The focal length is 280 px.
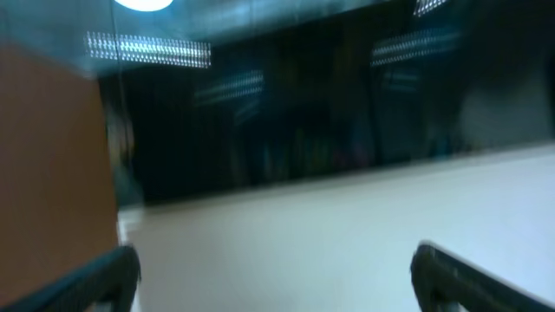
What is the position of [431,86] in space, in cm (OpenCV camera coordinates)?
(43.1, -19.9, 78.9)

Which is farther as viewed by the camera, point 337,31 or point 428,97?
point 337,31

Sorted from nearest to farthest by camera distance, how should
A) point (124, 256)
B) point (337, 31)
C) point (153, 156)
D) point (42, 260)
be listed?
1. point (124, 256)
2. point (42, 260)
3. point (337, 31)
4. point (153, 156)

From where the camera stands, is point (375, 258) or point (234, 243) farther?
point (234, 243)

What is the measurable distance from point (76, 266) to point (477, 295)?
71.5 cm

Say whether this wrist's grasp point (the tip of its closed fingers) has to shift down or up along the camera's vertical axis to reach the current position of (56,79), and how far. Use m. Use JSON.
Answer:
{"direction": "up", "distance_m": 0.197}

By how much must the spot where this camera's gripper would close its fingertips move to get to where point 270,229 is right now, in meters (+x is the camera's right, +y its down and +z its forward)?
(-0.019, 0.139, 0.575)

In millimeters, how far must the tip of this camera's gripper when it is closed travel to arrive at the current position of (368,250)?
589

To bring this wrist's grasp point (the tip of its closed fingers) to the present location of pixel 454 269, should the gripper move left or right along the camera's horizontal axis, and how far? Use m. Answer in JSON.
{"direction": "right", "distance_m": 0.047}

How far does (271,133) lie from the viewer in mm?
897

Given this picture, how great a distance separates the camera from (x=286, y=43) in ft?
2.911

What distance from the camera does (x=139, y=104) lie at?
0.996 m

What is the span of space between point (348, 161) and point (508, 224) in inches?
15.64

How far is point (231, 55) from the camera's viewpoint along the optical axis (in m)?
0.929

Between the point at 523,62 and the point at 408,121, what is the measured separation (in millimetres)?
321

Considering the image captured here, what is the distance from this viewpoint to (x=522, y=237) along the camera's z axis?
22.00 inches

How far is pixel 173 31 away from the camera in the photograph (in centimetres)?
83.6

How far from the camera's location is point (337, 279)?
0.633m

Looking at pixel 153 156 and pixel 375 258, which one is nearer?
pixel 375 258

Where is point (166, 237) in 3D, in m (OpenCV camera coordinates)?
(-0.289, 0.208, 0.727)

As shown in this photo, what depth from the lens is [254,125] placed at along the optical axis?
91.1 centimetres

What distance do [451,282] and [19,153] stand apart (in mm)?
658

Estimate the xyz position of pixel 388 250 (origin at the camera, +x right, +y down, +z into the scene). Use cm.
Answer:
(24.1, 20.4, 61.3)

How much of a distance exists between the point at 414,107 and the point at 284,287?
60.0 cm

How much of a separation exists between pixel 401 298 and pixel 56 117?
2.694 feet

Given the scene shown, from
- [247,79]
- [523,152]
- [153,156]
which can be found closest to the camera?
[523,152]

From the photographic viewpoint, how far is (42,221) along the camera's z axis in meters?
0.518
